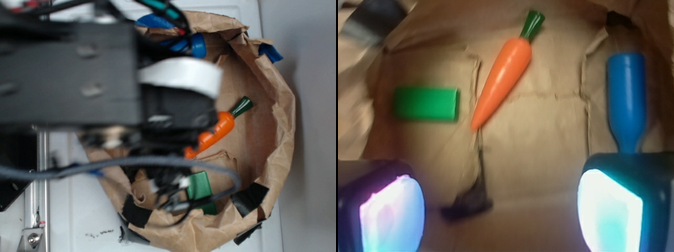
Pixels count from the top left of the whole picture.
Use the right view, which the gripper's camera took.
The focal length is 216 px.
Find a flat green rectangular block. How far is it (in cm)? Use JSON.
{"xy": [426, 103], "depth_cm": 20.8}
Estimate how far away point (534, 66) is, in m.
0.217
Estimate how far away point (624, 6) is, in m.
0.164
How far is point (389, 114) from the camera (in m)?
0.211
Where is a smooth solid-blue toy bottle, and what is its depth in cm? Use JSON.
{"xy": [625, 98], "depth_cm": 19.0}
